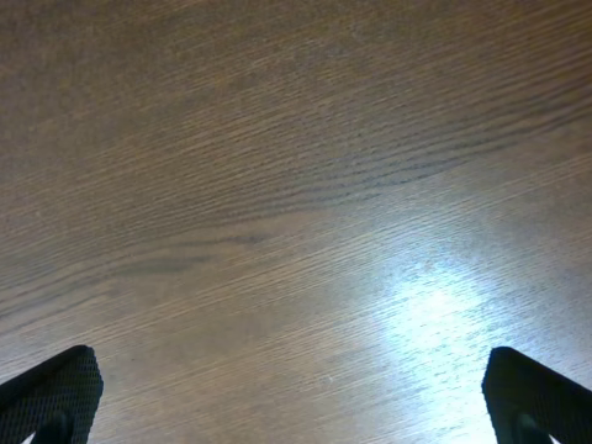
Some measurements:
How far is point (x=212, y=35) from where the picture was taken? From the lens, point (x=212, y=35) is about 21.3 cm away.
How far is point (x=222, y=392) from where the picture was taken? From the lens, point (x=222, y=392) is about 27.9 cm away.
How far is point (x=344, y=206) from where the picture was taken? From the lens, point (x=344, y=206) is about 25.0 cm away.
